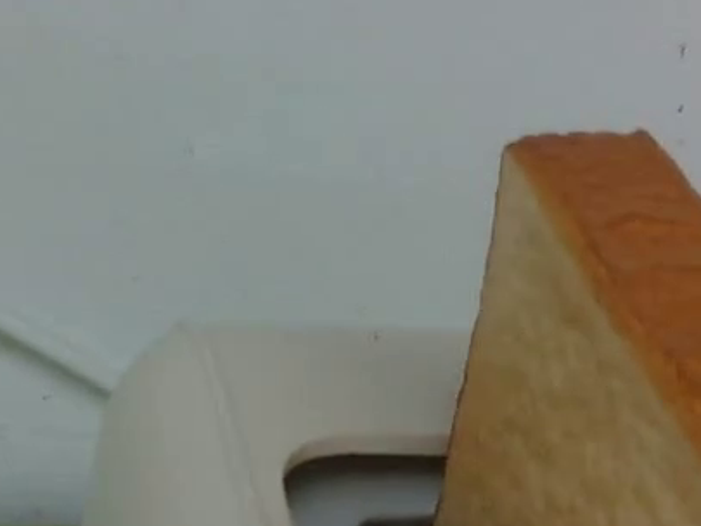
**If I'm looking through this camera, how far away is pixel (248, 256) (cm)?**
42.2 cm.

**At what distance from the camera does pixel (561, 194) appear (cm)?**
14.2 cm.

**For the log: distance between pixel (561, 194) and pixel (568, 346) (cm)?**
1.4 cm.

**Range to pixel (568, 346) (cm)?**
13.6 cm.

